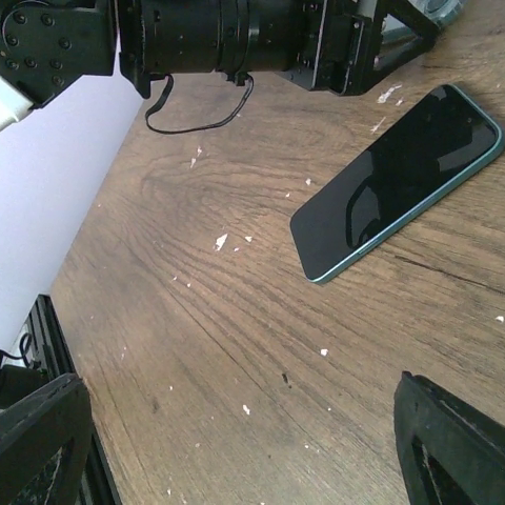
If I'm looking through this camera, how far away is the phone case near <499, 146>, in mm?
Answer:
Its depth is about 220 millimeters.
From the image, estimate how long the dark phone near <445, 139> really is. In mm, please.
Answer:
Looks like 146 millimeters.
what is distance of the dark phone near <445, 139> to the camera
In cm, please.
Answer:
About 24.6 centimeters.
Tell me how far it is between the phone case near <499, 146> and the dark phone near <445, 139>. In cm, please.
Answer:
~3.3 centimeters
